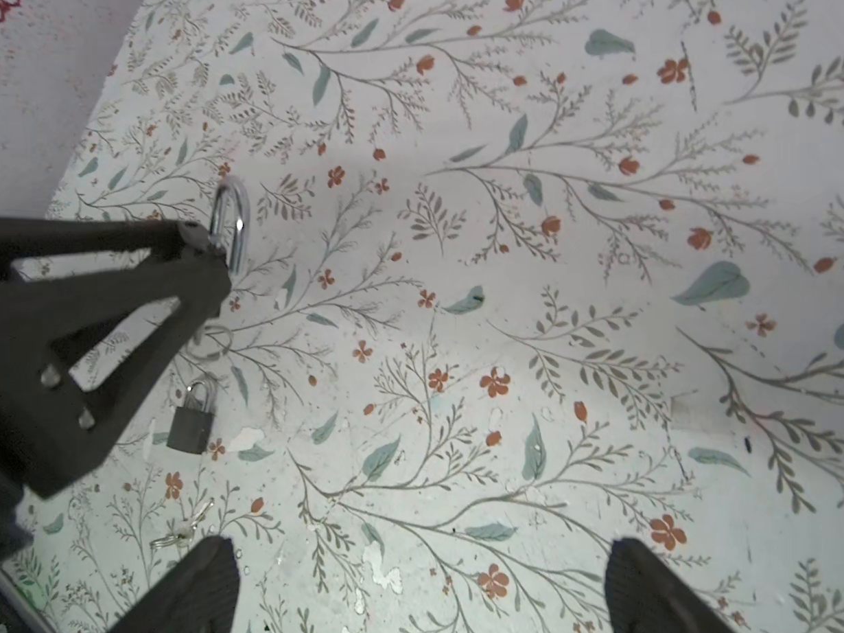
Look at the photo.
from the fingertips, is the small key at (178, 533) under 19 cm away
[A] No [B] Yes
[A]
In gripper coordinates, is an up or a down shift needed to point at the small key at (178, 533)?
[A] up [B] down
[B]
